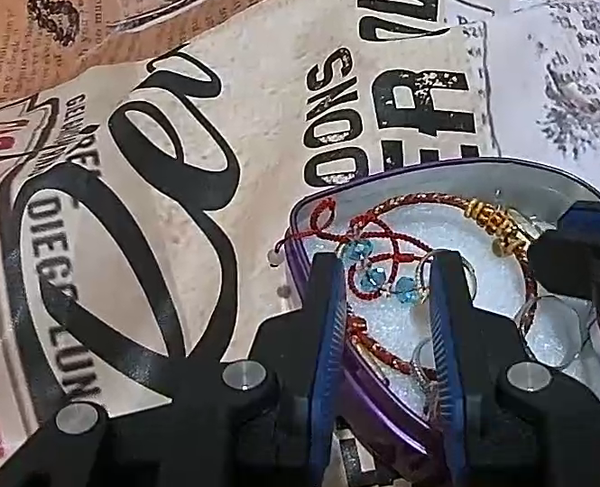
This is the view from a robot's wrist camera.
<question>What distance separates pixel (363,463) from the camera?</question>
<answer>15.1 centimetres.</answer>
<question>In this photo, does pixel (258,122) lie less than 10 centimetres from the point the shot was taken from? Write 1 for yes and 0 for no.</question>
<answer>0</answer>
<question>Tell me how far into the scene pixel (451,92) sits, measured from the camera.</question>
<answer>20.9 centimetres.</answer>
